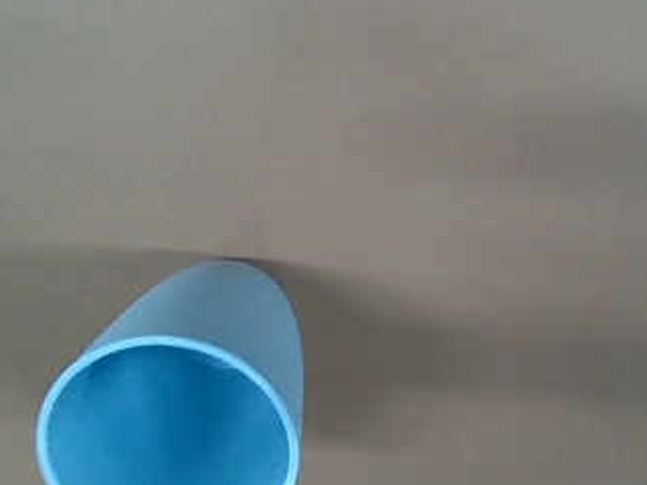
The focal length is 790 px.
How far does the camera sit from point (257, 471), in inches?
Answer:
10.9 in
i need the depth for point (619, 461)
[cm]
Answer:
34.7 cm
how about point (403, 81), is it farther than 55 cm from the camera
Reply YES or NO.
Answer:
NO
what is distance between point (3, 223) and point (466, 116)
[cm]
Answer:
19.2 cm
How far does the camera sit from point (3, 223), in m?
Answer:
0.333 m
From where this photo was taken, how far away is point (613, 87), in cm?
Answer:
29.7 cm
